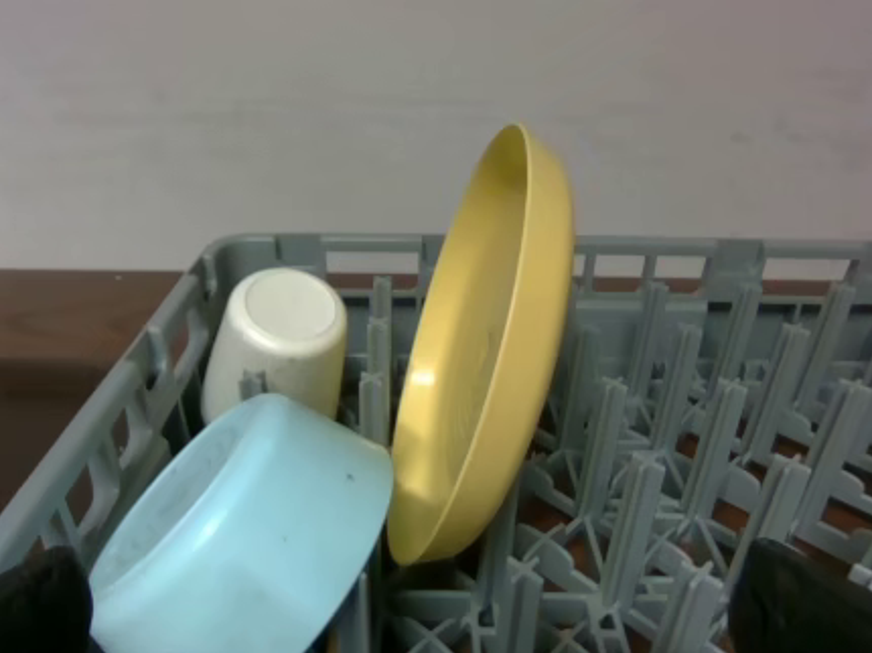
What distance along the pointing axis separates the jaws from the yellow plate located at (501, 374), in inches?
3.9 inches
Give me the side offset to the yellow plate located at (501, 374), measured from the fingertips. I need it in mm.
right by 29 millimetres
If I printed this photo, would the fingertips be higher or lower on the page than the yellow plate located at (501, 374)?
lower
